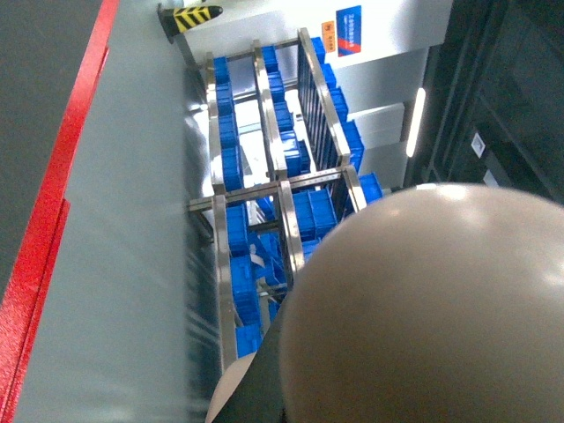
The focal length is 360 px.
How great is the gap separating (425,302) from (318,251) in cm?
2.8

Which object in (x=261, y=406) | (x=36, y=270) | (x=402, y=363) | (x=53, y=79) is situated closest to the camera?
(x=402, y=363)

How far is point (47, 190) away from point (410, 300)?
34.2cm

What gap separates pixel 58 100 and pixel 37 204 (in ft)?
0.40

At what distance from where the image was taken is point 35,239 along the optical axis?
285 millimetres

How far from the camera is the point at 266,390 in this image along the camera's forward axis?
91 mm

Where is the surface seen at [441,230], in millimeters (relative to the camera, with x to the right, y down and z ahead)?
(31, 2, 73)

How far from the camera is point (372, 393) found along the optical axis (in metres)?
0.07

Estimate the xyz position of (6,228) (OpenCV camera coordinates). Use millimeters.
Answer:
(-212, 8, 259)

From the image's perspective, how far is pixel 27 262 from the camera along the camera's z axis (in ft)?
0.89

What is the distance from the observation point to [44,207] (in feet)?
0.99

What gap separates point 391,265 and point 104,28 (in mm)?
562

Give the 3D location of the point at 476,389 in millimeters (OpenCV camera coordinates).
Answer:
(32, 29, 60)

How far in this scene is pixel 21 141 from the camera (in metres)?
0.29

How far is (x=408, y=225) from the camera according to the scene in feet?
0.25

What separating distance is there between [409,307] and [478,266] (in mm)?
15

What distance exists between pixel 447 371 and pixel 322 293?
27 millimetres

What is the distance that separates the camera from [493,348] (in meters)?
0.06

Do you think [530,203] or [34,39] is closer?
[530,203]

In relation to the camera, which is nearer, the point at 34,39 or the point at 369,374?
the point at 369,374

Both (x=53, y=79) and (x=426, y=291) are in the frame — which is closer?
(x=426, y=291)

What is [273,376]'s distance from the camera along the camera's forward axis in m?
0.09

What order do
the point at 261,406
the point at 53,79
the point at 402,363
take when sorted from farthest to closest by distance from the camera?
1. the point at 53,79
2. the point at 261,406
3. the point at 402,363
